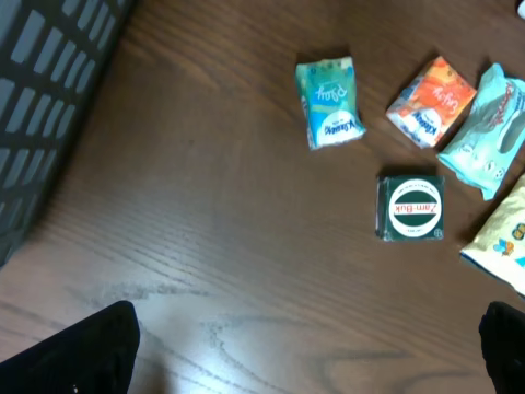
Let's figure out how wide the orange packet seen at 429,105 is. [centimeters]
5.3 centimeters.
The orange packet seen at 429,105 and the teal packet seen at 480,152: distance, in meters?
0.068 meters.
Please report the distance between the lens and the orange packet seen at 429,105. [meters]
0.331 meters.
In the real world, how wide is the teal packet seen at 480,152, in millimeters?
55 millimeters.
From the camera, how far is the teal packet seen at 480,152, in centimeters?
34.0 centimeters.
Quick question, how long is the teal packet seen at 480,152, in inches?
4.6 inches.
